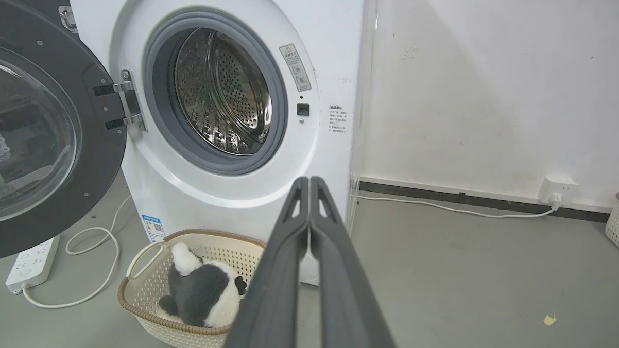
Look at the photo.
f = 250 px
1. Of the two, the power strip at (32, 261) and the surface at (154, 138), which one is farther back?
the power strip at (32, 261)
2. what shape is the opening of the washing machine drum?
the drum opening is round.
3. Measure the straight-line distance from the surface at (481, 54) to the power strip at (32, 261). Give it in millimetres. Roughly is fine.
1523 millimetres
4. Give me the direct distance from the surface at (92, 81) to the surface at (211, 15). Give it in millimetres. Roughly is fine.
283 millimetres
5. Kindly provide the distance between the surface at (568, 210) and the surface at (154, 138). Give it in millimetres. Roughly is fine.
1380 millimetres
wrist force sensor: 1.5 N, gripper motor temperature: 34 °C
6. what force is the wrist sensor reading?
1.5 N
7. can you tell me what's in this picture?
a gripper is in front of a white front-loading washing machine with its door open, and a basket holding a black and white plush toy sits on the grey floor.
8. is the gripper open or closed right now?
the gripper looks closed, or very nearly so.
